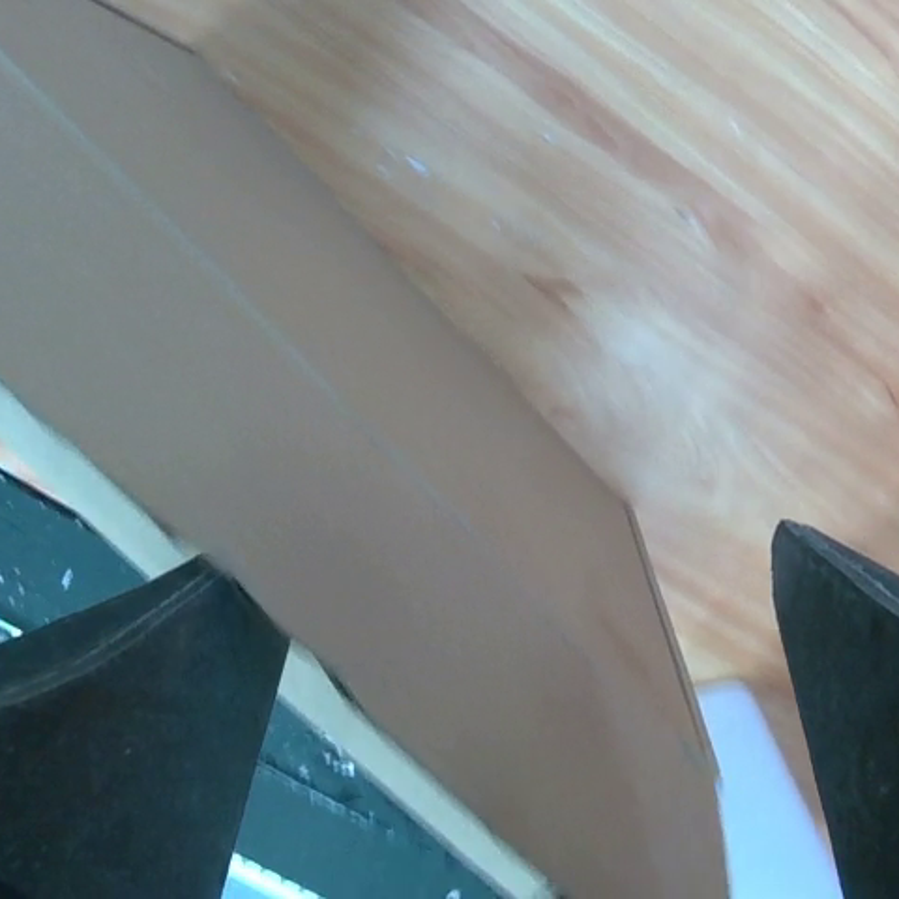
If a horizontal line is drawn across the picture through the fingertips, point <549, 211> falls above it.
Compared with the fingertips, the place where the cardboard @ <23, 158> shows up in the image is higher.
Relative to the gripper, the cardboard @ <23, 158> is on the left.
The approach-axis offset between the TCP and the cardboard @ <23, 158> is 49 mm.
